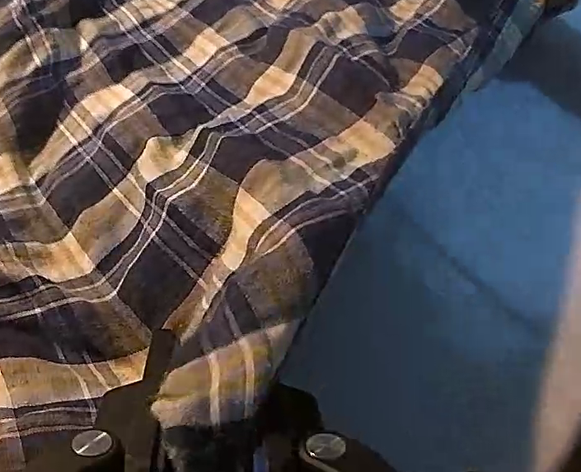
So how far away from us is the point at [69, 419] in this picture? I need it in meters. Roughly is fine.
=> 0.11 meters, roughly.
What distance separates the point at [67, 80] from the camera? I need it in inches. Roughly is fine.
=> 7 inches from the camera.
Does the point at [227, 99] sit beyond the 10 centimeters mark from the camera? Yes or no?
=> yes
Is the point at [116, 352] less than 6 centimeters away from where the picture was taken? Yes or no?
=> no
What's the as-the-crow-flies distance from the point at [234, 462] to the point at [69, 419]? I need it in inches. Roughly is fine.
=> Somewhere around 2 inches.
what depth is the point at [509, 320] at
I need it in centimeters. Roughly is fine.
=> The depth is 17 centimeters.
